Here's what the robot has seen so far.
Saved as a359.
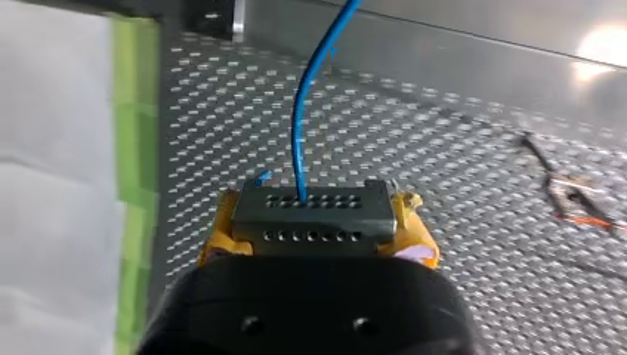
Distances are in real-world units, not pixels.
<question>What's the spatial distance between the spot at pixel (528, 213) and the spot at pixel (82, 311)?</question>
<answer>Roughly 0.641 metres in a straight line.</answer>
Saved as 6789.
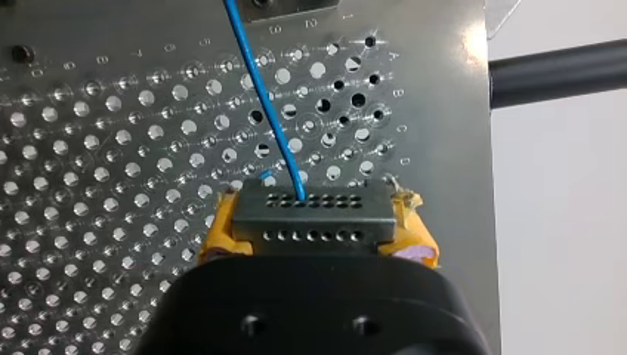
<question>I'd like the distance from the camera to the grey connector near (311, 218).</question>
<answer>I'd estimate 0.117 metres.</answer>
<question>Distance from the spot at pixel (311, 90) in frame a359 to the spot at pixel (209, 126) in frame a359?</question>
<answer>approx 0.127 metres</answer>
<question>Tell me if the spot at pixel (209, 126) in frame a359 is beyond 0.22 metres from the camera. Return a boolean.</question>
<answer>True</answer>
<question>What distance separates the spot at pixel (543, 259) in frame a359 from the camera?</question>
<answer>Looks like 0.475 metres.</answer>
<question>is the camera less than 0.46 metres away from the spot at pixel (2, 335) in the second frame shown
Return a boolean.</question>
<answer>True</answer>
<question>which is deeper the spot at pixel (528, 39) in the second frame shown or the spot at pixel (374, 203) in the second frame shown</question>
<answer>Looks like the spot at pixel (528, 39) in the second frame shown.</answer>
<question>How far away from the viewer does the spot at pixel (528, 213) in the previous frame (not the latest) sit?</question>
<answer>Estimated at 0.459 metres.</answer>
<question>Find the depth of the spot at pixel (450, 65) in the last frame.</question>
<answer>It's 0.263 metres away.</answer>
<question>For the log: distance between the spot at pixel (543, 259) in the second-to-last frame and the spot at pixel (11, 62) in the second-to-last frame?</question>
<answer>Best guess: 0.626 metres.</answer>
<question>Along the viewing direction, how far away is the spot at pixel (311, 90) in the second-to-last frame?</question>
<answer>Maybe 0.459 metres.</answer>
